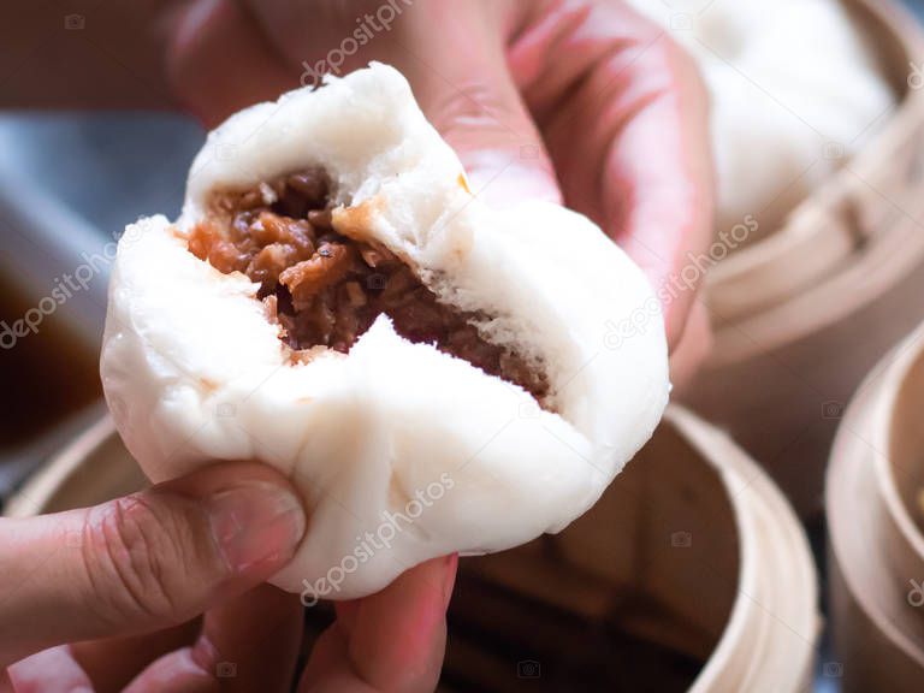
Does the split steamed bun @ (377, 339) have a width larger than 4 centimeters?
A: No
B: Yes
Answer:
B
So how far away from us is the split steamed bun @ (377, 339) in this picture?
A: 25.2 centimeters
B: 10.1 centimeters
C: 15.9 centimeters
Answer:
A
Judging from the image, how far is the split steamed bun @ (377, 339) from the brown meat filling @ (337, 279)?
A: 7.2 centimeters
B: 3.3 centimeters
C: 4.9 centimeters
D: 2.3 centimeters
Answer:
D
